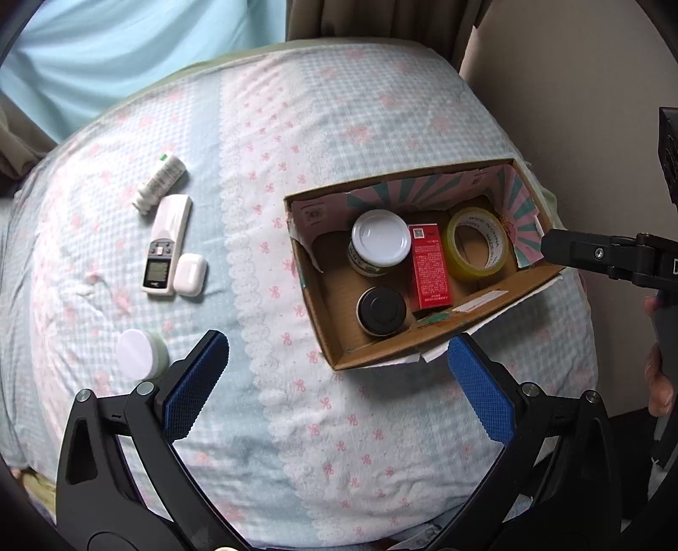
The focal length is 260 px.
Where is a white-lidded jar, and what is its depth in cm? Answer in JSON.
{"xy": [380, 243], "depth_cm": 28.9}
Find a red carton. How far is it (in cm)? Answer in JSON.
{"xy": [429, 272], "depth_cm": 29.7}
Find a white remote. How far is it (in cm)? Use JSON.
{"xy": [163, 255], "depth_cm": 31.4}
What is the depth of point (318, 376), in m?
0.294
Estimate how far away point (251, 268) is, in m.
0.333
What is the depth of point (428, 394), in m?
0.282
